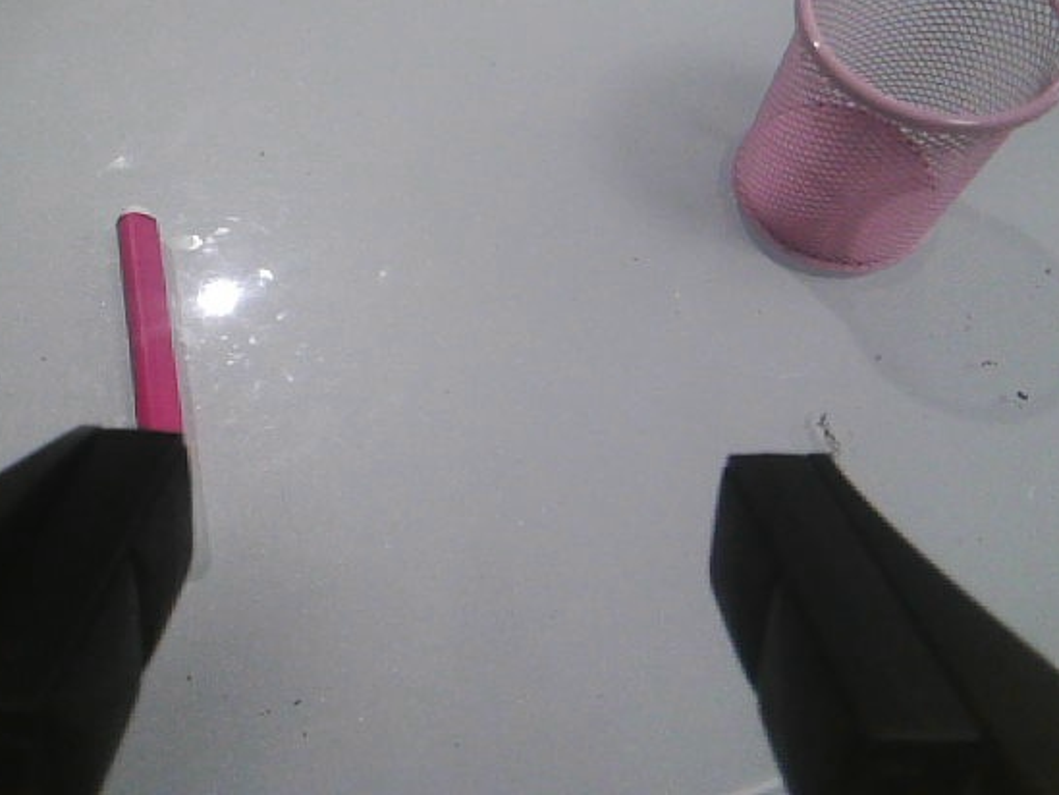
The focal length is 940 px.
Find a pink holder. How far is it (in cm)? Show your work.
Location: (934, 43)
Edge pixels: (797, 2), (974, 172)
Size in pixels = sqrt((974 - 797)**2 + (172 - 2)**2) = 245 px
Physical size ~ 8.2 cm
Distance from the camera = focal length * physical size / size in pixels = 940 * 8.2 / 245 = 31.5 cm
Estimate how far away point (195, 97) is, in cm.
41.5
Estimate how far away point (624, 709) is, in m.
0.30
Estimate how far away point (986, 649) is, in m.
0.08
